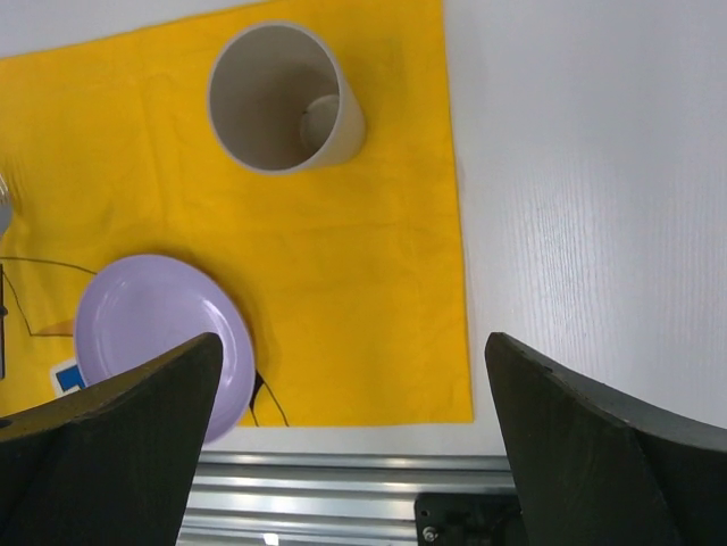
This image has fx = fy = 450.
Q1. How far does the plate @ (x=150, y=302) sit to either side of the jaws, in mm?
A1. Left 210mm

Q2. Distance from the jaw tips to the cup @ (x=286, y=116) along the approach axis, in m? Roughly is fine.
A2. 0.25m

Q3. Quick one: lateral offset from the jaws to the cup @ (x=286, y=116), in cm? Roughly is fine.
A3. Left 6cm

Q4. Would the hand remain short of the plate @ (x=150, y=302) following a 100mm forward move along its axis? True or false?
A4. True

